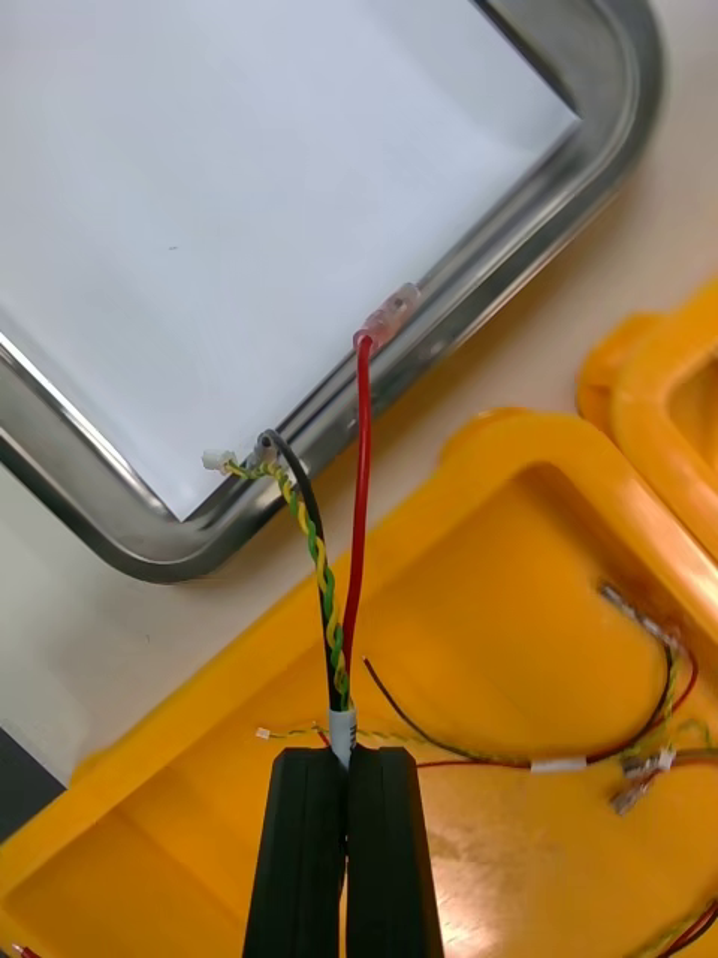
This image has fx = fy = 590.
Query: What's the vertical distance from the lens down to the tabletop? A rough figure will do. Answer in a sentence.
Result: The lens's height over the tabletop is 24 centimetres.
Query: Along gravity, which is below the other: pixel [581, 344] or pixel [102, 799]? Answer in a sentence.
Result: The one that's lower is pixel [581, 344].
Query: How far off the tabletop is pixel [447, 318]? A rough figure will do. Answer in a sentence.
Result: Relative to the tabletop, the height of pixel [447, 318] is 4 centimetres.
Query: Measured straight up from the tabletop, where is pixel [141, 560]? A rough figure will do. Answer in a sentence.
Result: Measured up from the tabletop, pixel [141, 560] is at 3 centimetres.
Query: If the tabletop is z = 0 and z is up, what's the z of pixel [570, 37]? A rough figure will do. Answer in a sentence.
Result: Measured up from the tabletop, pixel [570, 37] is at 2 centimetres.
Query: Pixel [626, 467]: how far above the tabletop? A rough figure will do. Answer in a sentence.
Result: Relative to the tabletop, the height of pixel [626, 467] is 7 centimetres.
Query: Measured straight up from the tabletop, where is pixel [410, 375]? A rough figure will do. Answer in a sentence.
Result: Relative to the tabletop, the height of pixel [410, 375] is 3 centimetres.
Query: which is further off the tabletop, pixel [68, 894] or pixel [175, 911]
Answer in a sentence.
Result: Of pixel [68, 894] and pixel [175, 911], pixel [68, 894] is higher.
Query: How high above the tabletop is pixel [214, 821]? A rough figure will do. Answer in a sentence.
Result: Measured up from the tabletop, pixel [214, 821] is at 0 centimetres.
